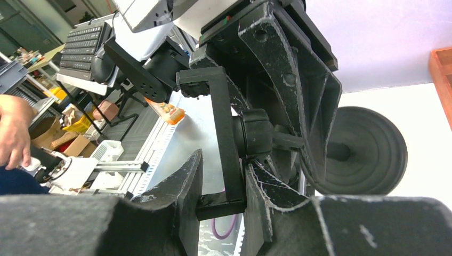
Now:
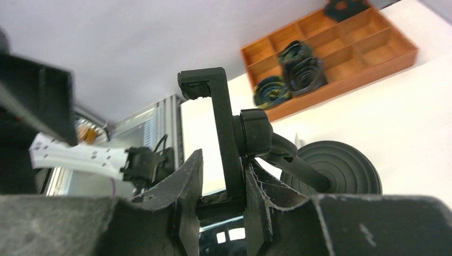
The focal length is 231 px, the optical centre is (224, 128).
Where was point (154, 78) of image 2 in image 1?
hidden
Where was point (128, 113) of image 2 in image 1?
hidden
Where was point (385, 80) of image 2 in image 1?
out of view
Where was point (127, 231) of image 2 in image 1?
on the gripper
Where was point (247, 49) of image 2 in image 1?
[443, 53]
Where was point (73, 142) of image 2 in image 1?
moved
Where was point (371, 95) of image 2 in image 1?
out of view
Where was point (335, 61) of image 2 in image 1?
out of view
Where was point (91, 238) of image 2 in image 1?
on the gripper
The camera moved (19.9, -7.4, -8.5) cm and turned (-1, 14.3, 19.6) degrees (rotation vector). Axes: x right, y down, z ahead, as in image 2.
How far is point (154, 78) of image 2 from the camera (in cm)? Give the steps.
In image 1: hidden, so can't triangulate
Depth ≈ 74.3 cm
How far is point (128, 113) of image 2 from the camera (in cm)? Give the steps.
In image 1: hidden, so can't triangulate
Depth ≈ 85.4 cm
